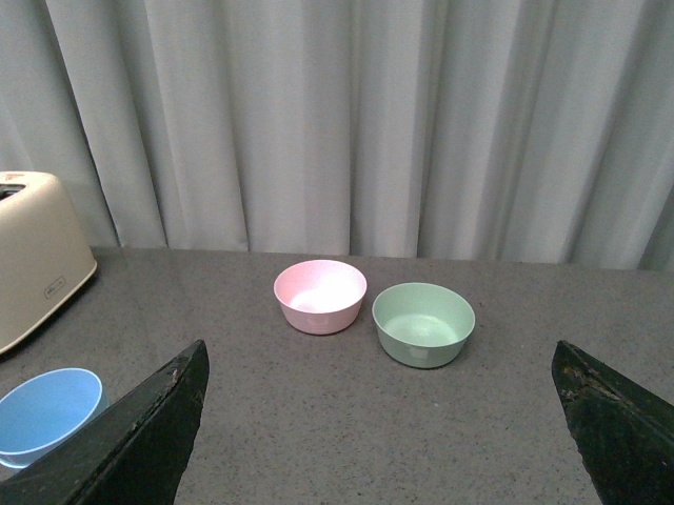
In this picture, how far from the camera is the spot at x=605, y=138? around 60.0 cm
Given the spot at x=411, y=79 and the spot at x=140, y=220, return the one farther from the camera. the spot at x=140, y=220
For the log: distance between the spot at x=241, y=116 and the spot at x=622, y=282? around 63.3 cm
